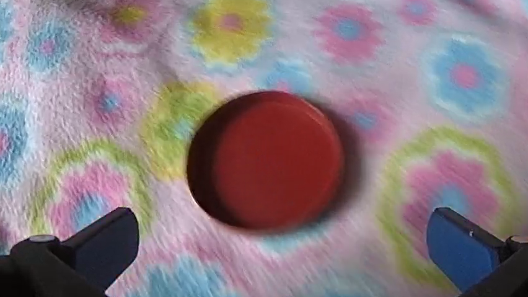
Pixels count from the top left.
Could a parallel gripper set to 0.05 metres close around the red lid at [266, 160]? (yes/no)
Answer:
No
